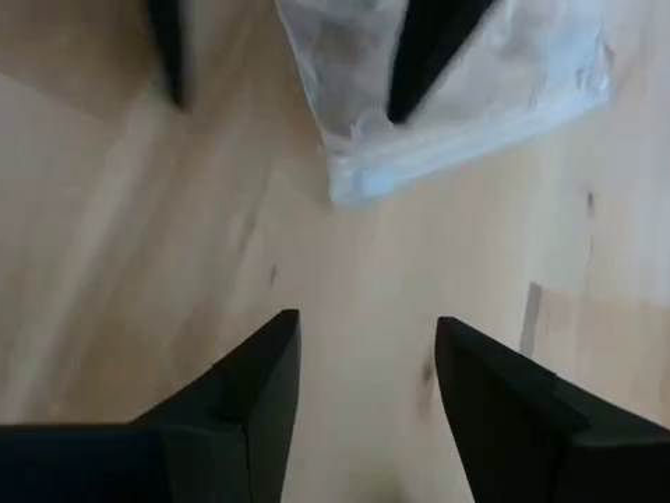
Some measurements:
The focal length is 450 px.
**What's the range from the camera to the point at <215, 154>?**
13.3 cm

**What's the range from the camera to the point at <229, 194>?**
13.5 cm

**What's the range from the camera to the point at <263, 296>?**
13.8 cm

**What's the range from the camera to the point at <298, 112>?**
14.9 cm

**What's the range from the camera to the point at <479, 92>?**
19.9 cm

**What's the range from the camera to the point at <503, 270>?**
19.8 cm

